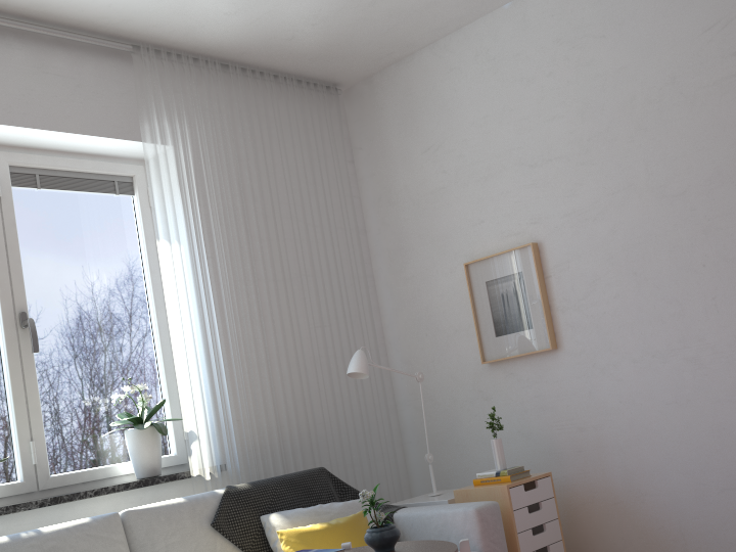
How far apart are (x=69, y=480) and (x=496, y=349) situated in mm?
2061

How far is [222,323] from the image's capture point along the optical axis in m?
4.23

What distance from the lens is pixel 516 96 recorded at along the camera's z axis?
176 inches

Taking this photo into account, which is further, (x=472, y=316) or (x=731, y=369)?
(x=472, y=316)

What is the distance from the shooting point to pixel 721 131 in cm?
373

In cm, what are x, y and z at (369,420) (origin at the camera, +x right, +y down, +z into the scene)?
(1, 76, 475)

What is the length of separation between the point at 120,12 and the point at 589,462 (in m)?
2.90

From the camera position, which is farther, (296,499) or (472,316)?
(472,316)

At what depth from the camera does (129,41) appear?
429 centimetres

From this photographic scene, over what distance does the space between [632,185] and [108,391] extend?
8.27ft

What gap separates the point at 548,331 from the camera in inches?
168

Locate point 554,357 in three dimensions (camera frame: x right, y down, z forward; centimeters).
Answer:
(90, 39, 430)

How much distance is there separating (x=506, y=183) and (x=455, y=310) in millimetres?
716

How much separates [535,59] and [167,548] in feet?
9.07

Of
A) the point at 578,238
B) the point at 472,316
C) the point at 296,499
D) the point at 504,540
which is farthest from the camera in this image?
the point at 472,316

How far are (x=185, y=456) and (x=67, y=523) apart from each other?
102 cm

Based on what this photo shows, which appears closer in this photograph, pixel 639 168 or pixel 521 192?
pixel 639 168

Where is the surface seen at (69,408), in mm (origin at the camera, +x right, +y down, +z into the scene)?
(-1289, 574, 3980)

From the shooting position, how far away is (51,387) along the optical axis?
3947mm

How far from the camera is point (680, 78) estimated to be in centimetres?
386

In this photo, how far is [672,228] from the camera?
3.88m

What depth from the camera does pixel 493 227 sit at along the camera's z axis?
456cm

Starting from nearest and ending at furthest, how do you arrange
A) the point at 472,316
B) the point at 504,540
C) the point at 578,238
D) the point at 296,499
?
the point at 504,540 < the point at 296,499 < the point at 578,238 < the point at 472,316
